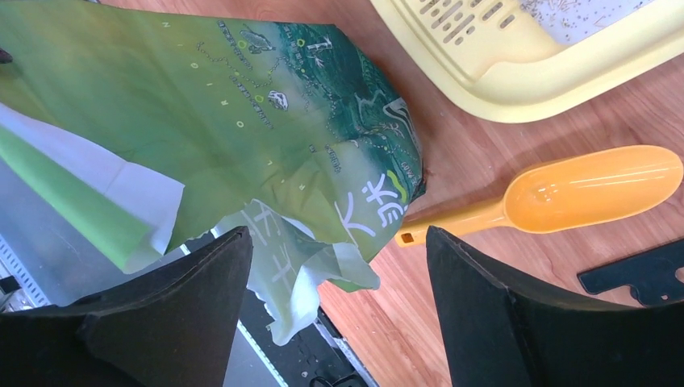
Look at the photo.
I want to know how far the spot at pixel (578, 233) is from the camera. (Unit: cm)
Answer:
32.4
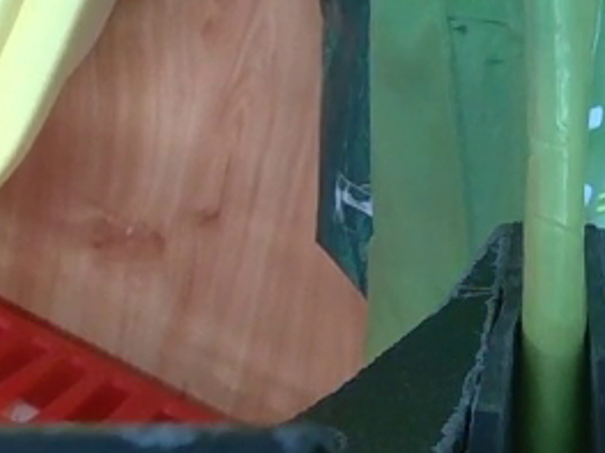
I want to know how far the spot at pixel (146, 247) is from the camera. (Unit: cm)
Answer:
34.6
